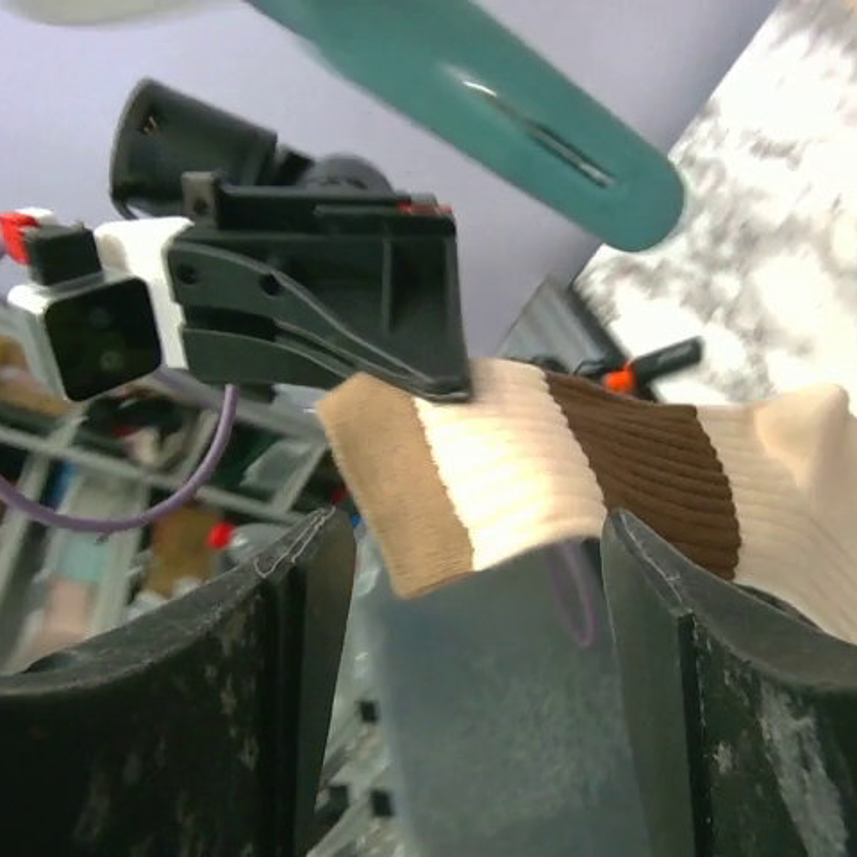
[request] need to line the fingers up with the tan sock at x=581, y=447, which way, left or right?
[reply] right
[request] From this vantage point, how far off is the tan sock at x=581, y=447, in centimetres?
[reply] 20.4 centimeters
